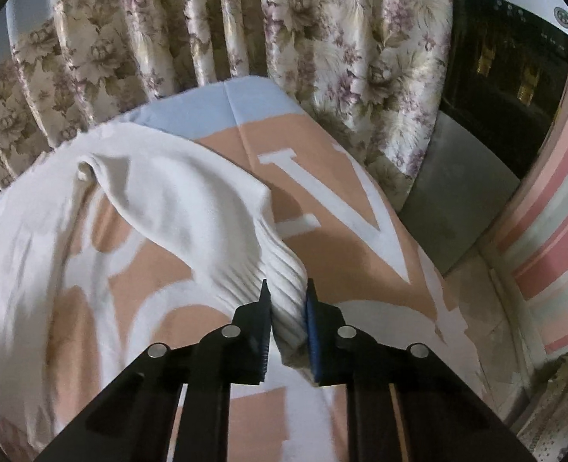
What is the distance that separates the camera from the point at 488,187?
1.529 feet

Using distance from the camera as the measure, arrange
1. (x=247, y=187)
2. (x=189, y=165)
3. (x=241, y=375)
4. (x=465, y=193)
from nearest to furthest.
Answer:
(x=241, y=375)
(x=247, y=187)
(x=189, y=165)
(x=465, y=193)

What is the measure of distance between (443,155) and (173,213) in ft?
2.373

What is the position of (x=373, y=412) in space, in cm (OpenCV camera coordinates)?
(2.3, 4.6, 4.5)

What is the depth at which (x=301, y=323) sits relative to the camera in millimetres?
98

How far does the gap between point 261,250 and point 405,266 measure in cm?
9.7

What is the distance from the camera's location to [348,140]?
0.606 metres

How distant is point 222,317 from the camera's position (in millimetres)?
135

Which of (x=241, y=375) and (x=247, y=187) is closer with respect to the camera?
(x=241, y=375)

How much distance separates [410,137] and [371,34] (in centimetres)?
32.8

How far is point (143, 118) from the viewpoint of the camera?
326 millimetres

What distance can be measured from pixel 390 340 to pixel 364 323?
0.019 metres

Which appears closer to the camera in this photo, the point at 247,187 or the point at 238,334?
the point at 238,334

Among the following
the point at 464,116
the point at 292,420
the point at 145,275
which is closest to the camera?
the point at 292,420

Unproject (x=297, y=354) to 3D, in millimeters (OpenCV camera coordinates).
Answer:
(6, 55, 95)

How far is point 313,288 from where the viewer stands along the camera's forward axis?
111 millimetres

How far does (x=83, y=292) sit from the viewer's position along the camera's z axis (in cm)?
14.2

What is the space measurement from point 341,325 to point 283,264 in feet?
0.153

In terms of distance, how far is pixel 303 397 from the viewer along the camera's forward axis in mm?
105

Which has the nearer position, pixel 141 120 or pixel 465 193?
pixel 141 120

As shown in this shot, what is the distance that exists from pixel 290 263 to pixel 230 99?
320 mm

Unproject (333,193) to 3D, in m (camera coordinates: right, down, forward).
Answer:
(0.041, -0.030, 0.193)

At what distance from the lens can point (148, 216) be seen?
0.188 meters
